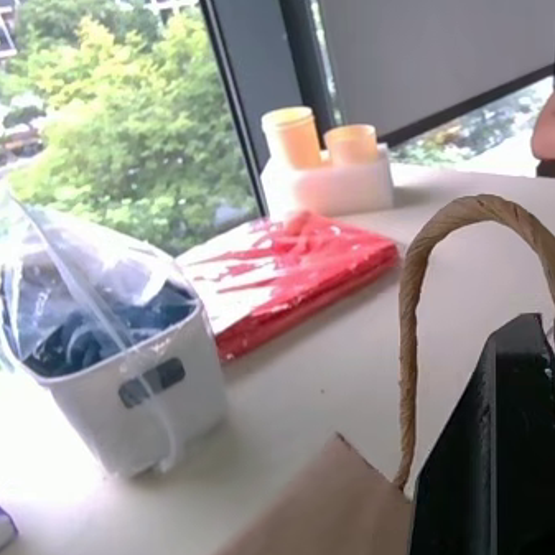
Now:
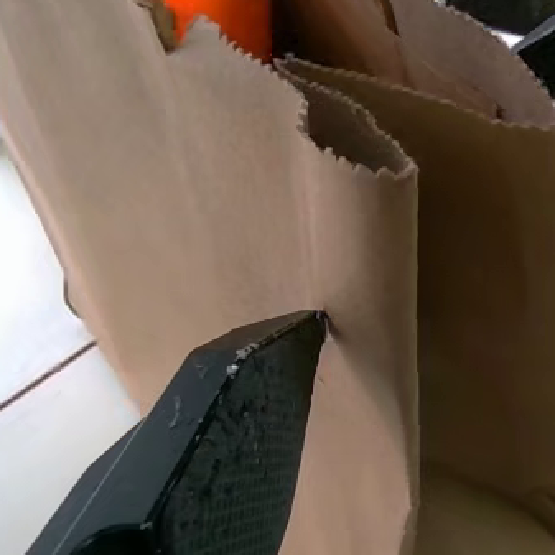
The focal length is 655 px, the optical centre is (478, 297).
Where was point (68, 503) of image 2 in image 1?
on the gripper
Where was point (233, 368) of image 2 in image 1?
on the gripper
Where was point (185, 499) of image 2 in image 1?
on the gripper
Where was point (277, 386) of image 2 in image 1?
on the gripper
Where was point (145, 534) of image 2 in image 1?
on the gripper
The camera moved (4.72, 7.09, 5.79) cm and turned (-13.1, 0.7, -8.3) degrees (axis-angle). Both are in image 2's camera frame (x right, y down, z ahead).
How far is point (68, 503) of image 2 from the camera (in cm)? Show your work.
In image 1: it moves with the camera, so can't triangulate
Depth by eye ≈ 5.8 cm
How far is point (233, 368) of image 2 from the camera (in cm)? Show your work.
In image 1: it moves with the camera, so can't triangulate
Depth by eye ≈ 7.1 cm
